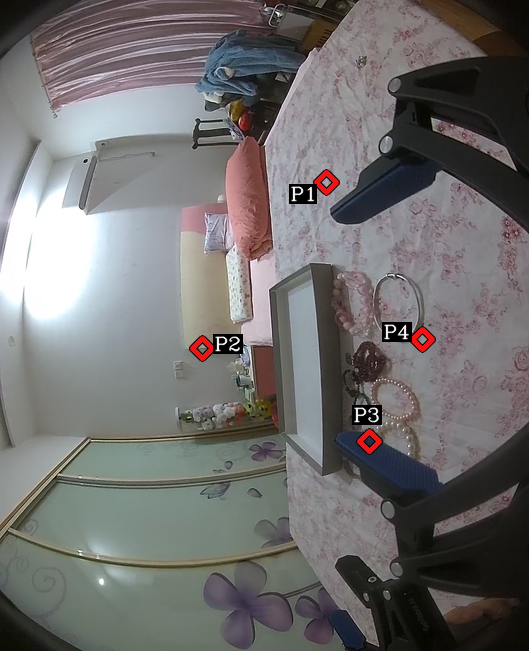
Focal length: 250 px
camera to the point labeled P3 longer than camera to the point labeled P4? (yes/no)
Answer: no
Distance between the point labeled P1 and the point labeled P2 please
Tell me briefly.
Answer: 2.20 m or so.
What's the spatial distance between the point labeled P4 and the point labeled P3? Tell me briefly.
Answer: 0.15 m
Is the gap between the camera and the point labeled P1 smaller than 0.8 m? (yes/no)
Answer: yes
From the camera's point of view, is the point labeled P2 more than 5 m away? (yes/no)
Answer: no
